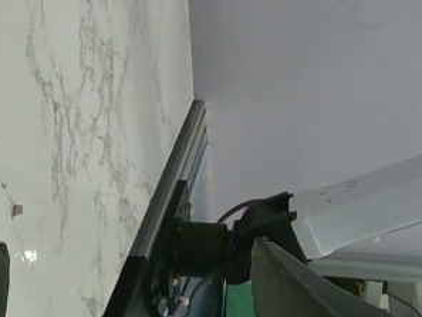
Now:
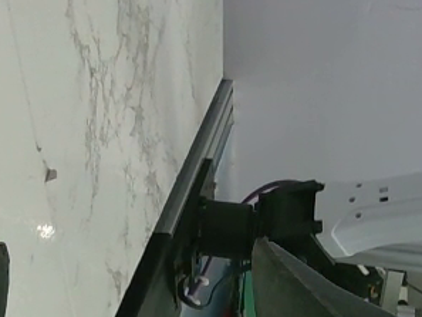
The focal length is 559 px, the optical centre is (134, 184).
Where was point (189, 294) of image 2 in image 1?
[169, 315]
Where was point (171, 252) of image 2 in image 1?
[147, 275]
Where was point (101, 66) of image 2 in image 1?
[65, 100]
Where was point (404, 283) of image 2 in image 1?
[384, 292]
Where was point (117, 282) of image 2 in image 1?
[92, 309]
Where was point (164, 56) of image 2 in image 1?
[130, 84]
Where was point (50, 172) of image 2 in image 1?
[16, 208]
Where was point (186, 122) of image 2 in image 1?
[158, 147]
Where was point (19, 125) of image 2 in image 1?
out of view
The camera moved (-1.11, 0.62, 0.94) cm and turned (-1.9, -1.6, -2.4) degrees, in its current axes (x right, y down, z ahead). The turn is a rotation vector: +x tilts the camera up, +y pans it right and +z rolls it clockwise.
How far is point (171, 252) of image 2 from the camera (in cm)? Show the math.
Same point in image 1: (147, 275)
Lens distortion: small
Corrected for the turn = (147, 275) rotated by (1.9, 1.6, 2.4) degrees = (159, 257)
Parallax in x = 159 − 171 = -12 px
Pixels from centre = 159 − 134 = 25 px
Depth = (focal length × move right − pixels from centre × move ahead) ÷ parallax = (559 × (-1.11) − 25 × 0.94) ÷ (-12) = (-620.49 − 23.5) ÷ (-12) = -643.99 ÷ (-12) = 53.7 cm
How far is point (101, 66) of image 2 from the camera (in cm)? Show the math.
Same point in image 1: (65, 100)
Lens distortion: small
Corrected for the turn = (65, 100) rotated by (1.9, 1.6, 2.4) degrees = (84, 79)
Parallax in x = 84 − 101 = -17 px
Pixels from centre = 84 − 134 = -50 px
Depth = (focal length × move right − pixels from centre × move ahead) ÷ parallax = (559 × (-1.11) − (-50) × 0.94) ÷ (-17) = (-620.49 − (-47)) ÷ (-17) = -573.49 ÷ (-17) = 33.7 cm
